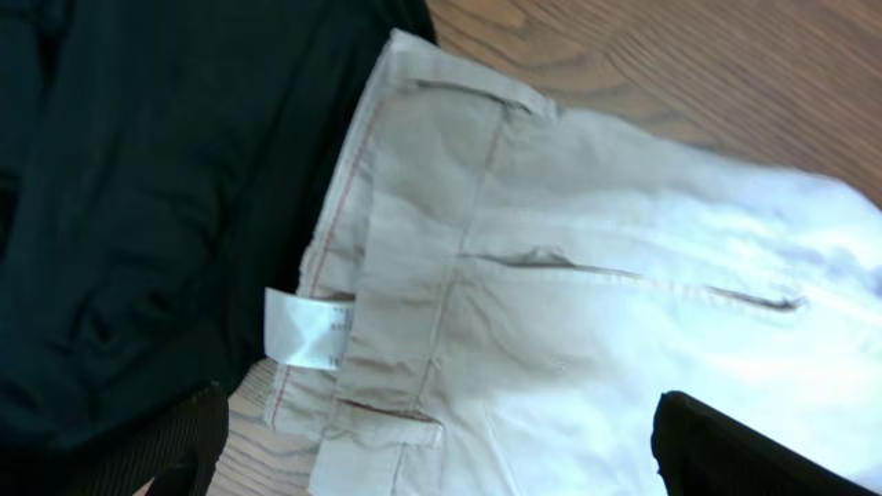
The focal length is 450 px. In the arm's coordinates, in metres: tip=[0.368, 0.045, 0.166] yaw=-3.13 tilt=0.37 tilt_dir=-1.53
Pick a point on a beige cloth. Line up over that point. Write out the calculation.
Beige cloth: pixel (586, 267)
Where the gripper would land: (443, 283)
Error right in the picture ≈ 0.081 m
Error up in the picture ≈ 0.009 m
Picture right, in the arm's axes = (cos(yaw), sin(yaw)) = (cos(-3.13), sin(-3.13)) = (-1.000, -0.012)
Picture up, in the arm's axes = (-sin(yaw), cos(yaw)) = (0.012, -1.000)
Move = error right × picture right + error up × picture up = 0.081 × (-1.000, -0.012) + 0.009 × (0.012, -1.000) = (-0.081, -0.010) m
Target = tip + move = (0.368, 0.045) + (-0.081, -0.010) = (0.287, 0.035) m
Length of the move = √((-0.081)² + (-0.010)²) = 0.082 m
Lined up to begin with (within 0.02 m)? 0.082 ≥ 0.02, so no
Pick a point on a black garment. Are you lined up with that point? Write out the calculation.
Black garment: pixel (185, 116)
Where the gripper would land: (443, 283)
Error right in the picture ≈ -0.135 m
Error up in the picture ≈ 0.089 m
Picture right, in the arm's axes = (cos(yaw), sin(yaw)) = (cos(-3.13), sin(-3.13)) = (-1.000, -0.012)
Picture up, in the arm's axes = (-sin(yaw), cos(yaw)) = (0.012, -1.000)
Move = error right × picture right + error up × picture up = -0.135 × (-1.000, -0.012) + 0.089 × (0.012, -1.000) = (0.136, -0.087) m
Target = tip + move = (0.368, 0.045) + (0.136, -0.087) = (0.504, -0.042) m
Length of the move = √(0.136² + (-0.087)²) = 0.161 m
Lined up (within 0.02 m)? 0.161 ≥ 0.02, so no
